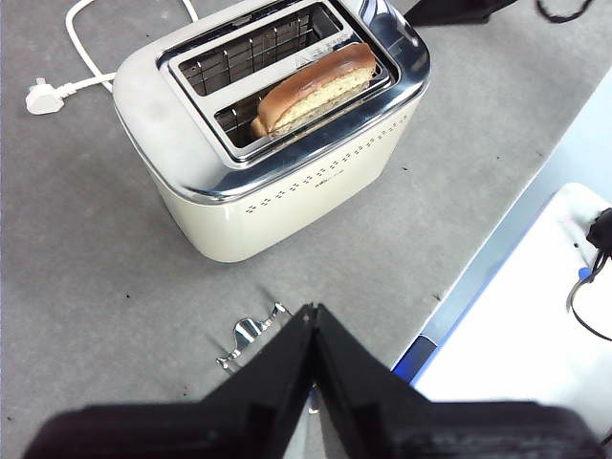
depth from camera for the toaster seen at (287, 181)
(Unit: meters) 0.332m.
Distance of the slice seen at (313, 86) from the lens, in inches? 12.2in.
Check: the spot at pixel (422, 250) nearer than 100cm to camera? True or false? True.
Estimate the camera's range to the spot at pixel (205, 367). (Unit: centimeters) 43.6cm.
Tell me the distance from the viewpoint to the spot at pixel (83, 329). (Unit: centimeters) 43.6cm.
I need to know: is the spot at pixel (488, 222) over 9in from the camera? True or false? True.
